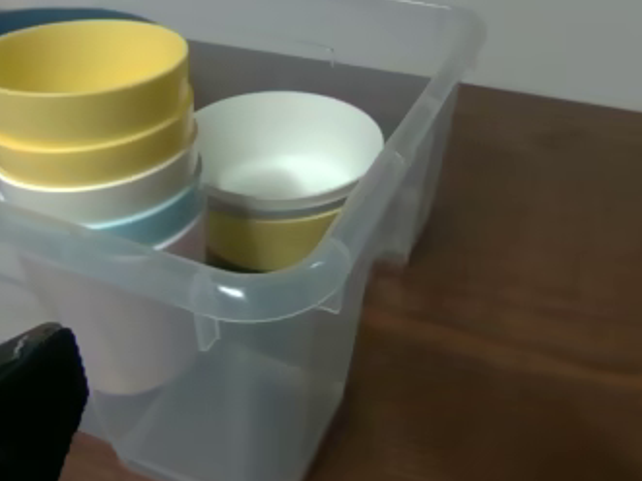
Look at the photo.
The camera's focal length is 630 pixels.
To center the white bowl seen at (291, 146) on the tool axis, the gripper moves 2.1 in left and 3.4 in down.
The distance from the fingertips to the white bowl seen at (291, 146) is 11.9 in.
